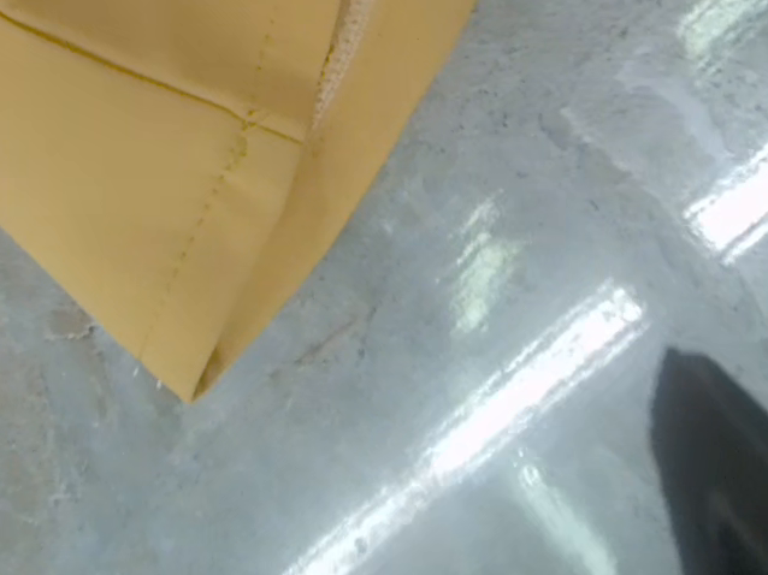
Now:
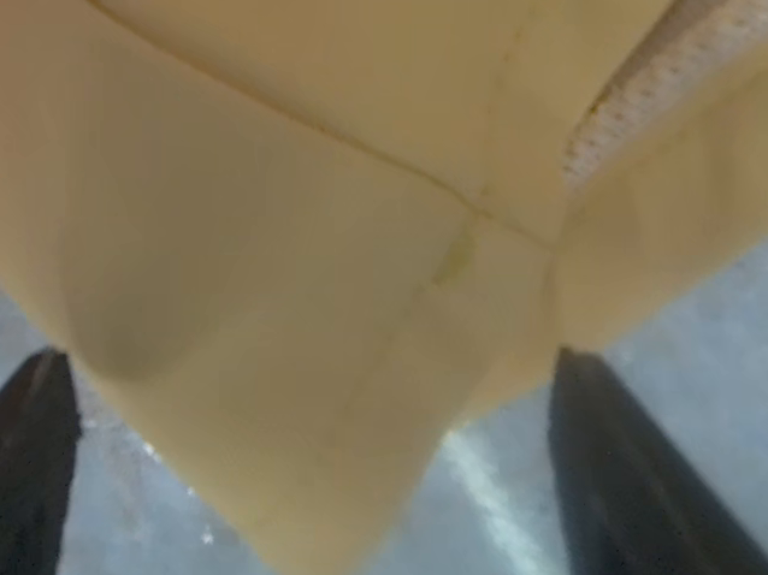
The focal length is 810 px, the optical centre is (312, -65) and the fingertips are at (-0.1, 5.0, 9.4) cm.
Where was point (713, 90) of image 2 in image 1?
[369, 29]
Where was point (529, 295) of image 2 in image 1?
[288, 176]
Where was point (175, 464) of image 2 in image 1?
[126, 347]
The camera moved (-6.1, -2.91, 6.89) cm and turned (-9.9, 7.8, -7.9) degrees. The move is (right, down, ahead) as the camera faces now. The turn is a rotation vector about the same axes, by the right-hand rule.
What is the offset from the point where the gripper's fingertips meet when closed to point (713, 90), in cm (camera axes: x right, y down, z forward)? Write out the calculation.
In image 1: (369, 29)
Lens distortion: small
Corrected for the turn = (369, 29) rotated by (9.9, -7.8, 7.9) degrees = (255, -112)
Shift in x = 255 - 713 = -458 px
Pixels from centre = 255 - 312 = -57 px
Depth = (focal length * move right - pixels from centre * move ahead) / shift = (810 * (-6.1) - (-57) * 6.89) / (-458) = (-4941 - (-392.73)) / (-458) = -4548.27 / (-458) = 9.9 cm
Right of the camera = (x - centre x) * depth / focal length = (713 - 312) * 9.9 / 810 = 4.9 cm
Down from the camera = (y - centre y) * depth / focal length = (90 - (-65)) * 9.9 / 810 = 1.9 cm
Offset = (right, down, depth) - fingertips = (4.9, 1.9, 9.9) - (-0.1, 5.0, 9.4) = (5.0, -3.1, 0.5) cm
Would closing now pinch that exact spot? no
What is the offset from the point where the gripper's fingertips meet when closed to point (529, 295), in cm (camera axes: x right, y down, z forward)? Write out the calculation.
In image 1: (288, 176)
Lens distortion: small
Corrected for the turn = (288, 176) rotated by (9.9, -7.8, 7.9) degrees = (156, 20)
Shift in x = 156 - 529 = -373 px
Pixels from centre = 156 - 312 = -156 px
Depth = (focal length * move right - pixels from centre * move ahead) / shift = (810 * (-6.1) - (-156) * 6.89) / (-373) = (-4941 - (-1074.84)) / (-373) = -3866.16 / (-373) = 10.4 cm
Right of the camera ~ 2.8 cm
Down from the camera ~ 4.3 cm
Offset = (right, down, depth) - fingertips = (2.8, 4.3, 10.4) - (-0.1, 5.0, 9.4) = (2.9, -0.7, 1.0) cm
Would closing now pinch that exact spot? maybe
